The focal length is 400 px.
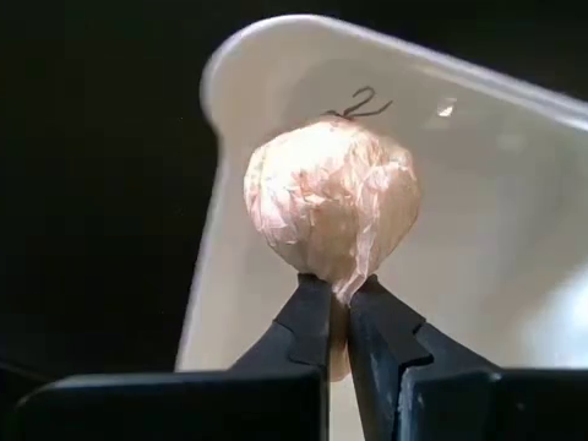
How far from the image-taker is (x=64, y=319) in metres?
0.251

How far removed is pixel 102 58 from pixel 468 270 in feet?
0.621

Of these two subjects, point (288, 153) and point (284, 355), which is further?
point (288, 153)

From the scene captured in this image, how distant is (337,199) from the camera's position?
97 mm

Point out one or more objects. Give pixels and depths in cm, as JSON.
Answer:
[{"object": "off-white garlic bulb", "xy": [330, 201], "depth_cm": 9.6}]

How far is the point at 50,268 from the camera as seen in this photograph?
0.774 feet

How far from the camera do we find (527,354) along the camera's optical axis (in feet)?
0.616

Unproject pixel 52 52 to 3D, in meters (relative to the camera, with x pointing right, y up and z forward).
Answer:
(-0.108, 0.075, 0.180)

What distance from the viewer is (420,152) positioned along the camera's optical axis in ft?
0.535

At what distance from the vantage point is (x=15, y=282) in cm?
24.6

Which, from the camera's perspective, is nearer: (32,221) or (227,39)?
(227,39)

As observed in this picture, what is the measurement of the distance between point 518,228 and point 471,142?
0.044 m

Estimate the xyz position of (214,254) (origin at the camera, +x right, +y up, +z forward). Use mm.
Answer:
(-41, -18, 208)

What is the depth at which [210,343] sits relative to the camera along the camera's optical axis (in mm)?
236

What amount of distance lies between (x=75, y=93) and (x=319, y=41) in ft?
0.380

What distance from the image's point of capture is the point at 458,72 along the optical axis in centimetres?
14.9

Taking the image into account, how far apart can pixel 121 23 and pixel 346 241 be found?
14.2 cm

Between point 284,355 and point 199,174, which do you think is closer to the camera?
point 284,355
